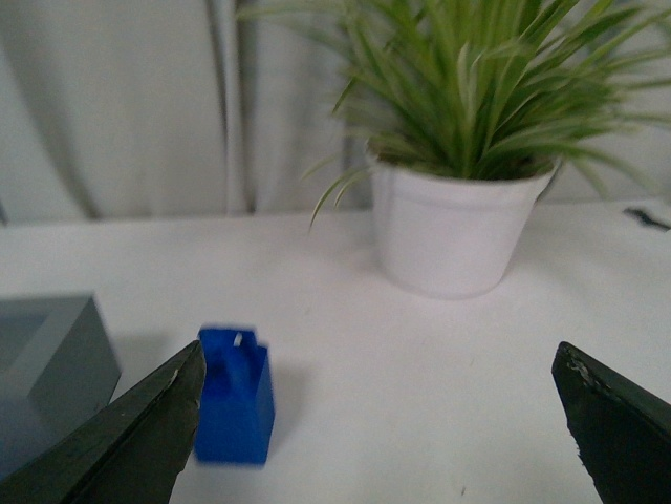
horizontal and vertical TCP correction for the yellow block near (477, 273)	Not found
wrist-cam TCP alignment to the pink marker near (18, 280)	Pink marker not found
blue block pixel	(234, 397)
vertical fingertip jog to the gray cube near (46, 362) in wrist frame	100 millimeters down
